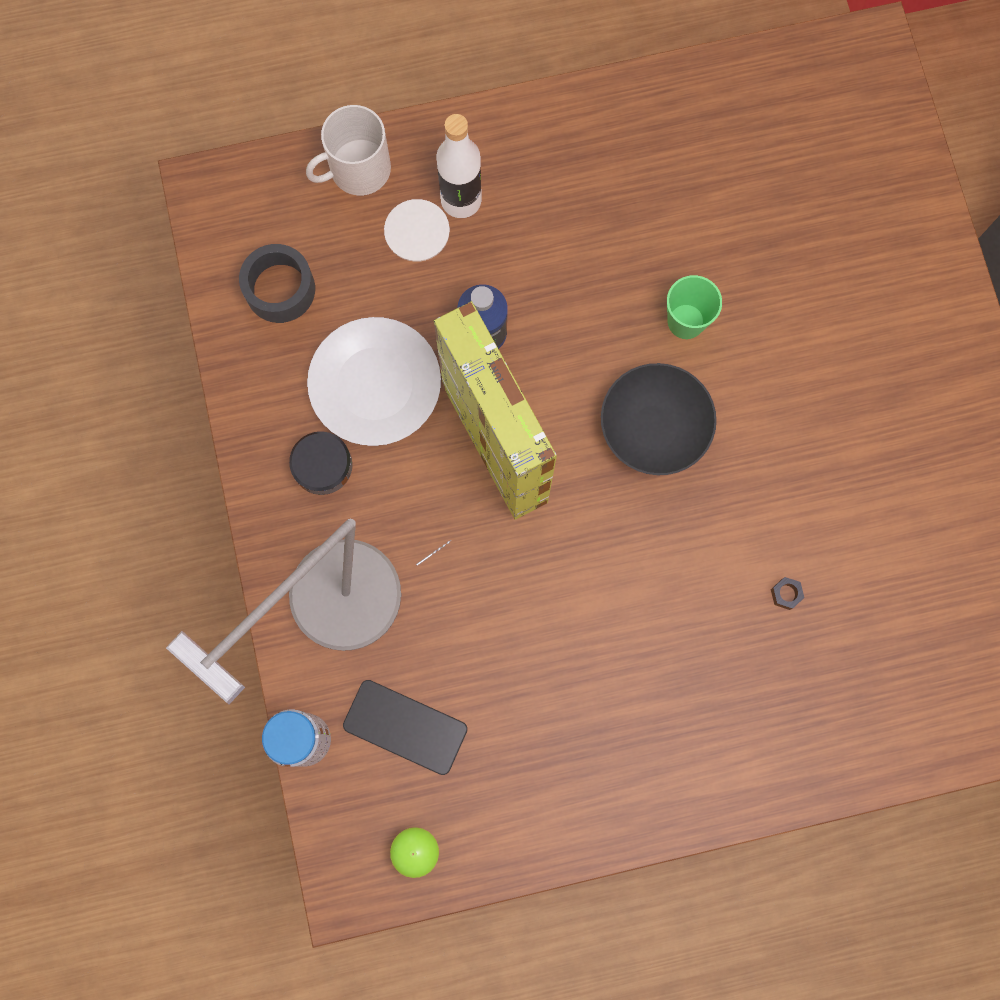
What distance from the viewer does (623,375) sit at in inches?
72.26

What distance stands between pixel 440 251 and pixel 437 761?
0.730m

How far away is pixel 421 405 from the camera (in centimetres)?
187.0

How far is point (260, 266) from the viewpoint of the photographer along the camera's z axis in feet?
6.241

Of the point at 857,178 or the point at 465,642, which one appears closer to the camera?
the point at 465,642

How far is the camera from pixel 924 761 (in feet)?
5.860

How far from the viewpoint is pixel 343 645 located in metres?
1.798

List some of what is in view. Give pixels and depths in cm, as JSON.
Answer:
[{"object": "plate", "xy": [374, 381], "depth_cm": 188.6}, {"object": "mug", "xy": [353, 144], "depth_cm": 195.7}]

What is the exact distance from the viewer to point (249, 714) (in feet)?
8.423

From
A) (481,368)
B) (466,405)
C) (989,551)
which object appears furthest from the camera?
(989,551)

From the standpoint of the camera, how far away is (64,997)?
2.465m

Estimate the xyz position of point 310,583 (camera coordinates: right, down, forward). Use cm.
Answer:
(-26.0, 11.5, 181.5)

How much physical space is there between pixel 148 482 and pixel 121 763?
555 mm

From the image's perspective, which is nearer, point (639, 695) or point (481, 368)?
point (481, 368)

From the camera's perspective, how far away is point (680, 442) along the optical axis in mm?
1867

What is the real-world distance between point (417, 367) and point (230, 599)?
921mm

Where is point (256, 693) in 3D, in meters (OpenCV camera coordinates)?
(-0.475, 0.377, 2.575)

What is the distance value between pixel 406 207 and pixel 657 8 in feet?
4.007
